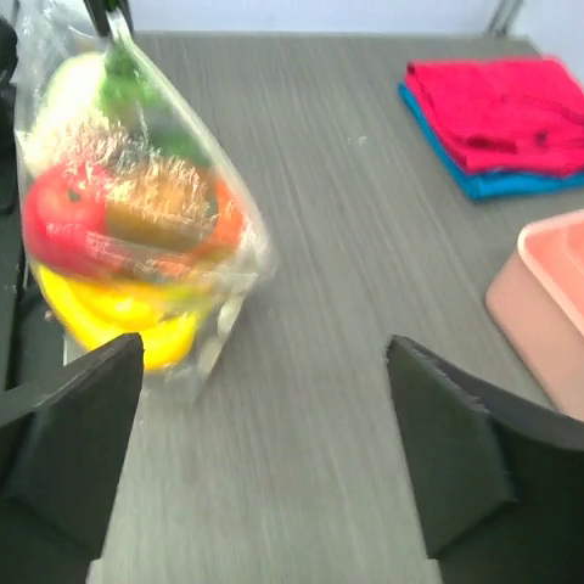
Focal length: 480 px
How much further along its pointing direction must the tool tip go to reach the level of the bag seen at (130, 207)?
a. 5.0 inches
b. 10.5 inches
a.
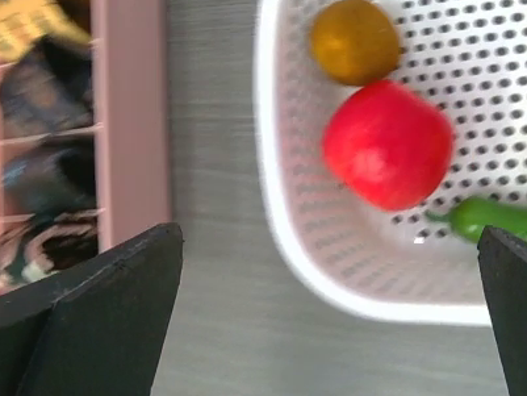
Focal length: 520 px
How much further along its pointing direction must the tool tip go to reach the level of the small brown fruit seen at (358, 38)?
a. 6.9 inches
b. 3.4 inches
a.
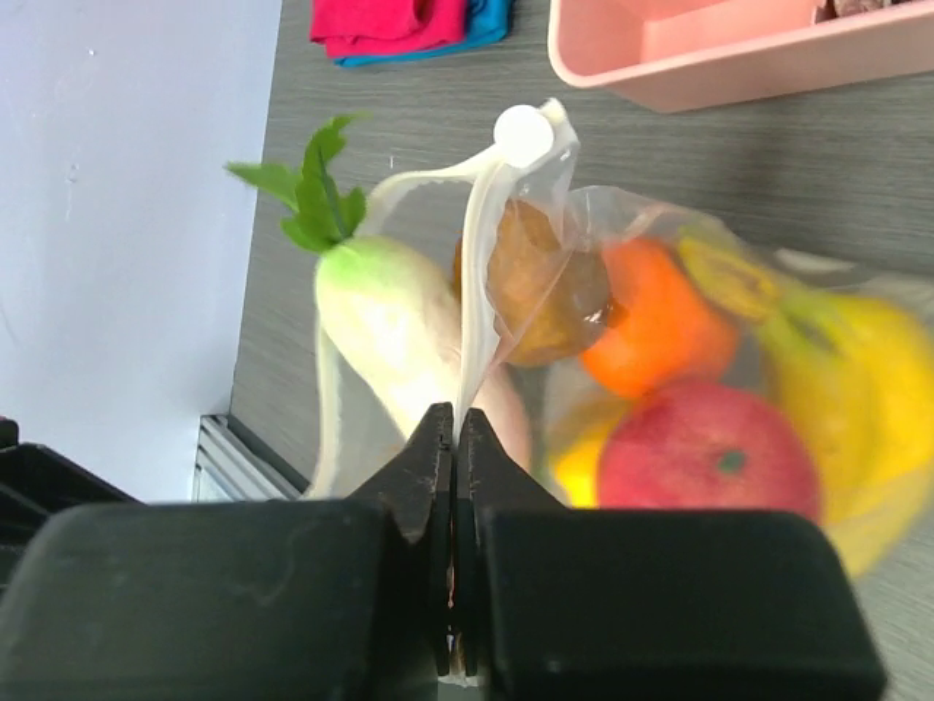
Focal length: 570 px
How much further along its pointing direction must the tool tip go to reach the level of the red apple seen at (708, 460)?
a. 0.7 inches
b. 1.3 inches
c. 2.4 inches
a.
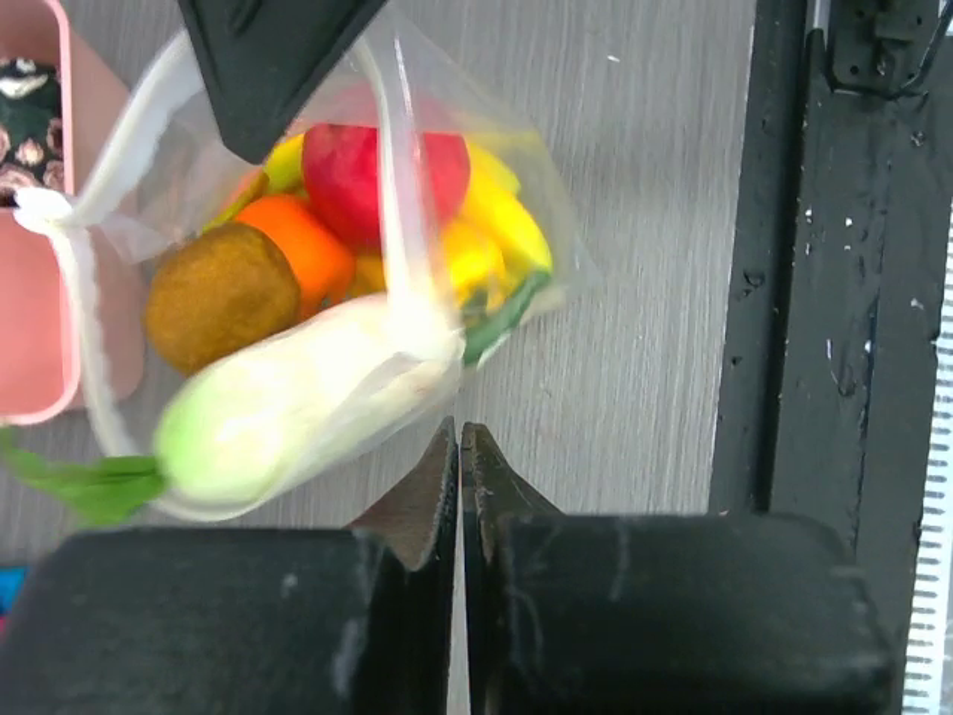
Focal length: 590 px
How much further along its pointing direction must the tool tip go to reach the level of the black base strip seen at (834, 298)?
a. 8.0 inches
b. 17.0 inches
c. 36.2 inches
a.
